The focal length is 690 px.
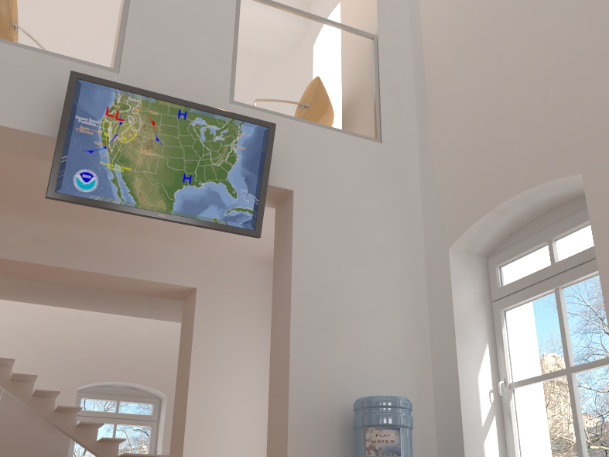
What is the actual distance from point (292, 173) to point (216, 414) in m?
2.83

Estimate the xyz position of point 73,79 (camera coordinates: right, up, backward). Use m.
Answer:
(-1.44, 0.93, -4.30)

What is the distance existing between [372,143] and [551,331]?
2.91 metres

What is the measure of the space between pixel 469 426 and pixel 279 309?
1.50 m

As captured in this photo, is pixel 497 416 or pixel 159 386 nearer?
pixel 497 416

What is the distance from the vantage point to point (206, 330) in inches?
273

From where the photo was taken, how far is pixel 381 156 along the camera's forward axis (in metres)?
5.49

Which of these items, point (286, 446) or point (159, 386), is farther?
point (159, 386)

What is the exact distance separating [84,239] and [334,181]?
2.87m

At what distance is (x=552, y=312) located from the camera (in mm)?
6892

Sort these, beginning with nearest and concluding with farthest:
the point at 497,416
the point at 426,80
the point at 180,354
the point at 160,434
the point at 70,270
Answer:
the point at 497,416
the point at 426,80
the point at 70,270
the point at 180,354
the point at 160,434

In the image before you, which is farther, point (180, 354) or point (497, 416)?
point (180, 354)

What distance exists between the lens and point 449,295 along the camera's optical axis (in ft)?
16.2

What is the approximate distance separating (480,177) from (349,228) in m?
1.01

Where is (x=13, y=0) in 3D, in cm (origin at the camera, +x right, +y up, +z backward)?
(-196, 154, -464)

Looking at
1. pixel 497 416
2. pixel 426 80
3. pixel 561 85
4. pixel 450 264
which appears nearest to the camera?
pixel 561 85

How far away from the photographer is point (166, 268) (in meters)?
7.00

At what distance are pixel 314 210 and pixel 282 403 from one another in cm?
140

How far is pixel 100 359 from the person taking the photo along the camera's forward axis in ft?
33.7

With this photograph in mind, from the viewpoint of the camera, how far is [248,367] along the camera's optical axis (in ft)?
22.9

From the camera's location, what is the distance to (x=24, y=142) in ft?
14.6

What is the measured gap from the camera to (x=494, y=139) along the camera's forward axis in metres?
4.77

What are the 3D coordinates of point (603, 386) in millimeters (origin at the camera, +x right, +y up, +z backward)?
(2688, -1424, -6152)
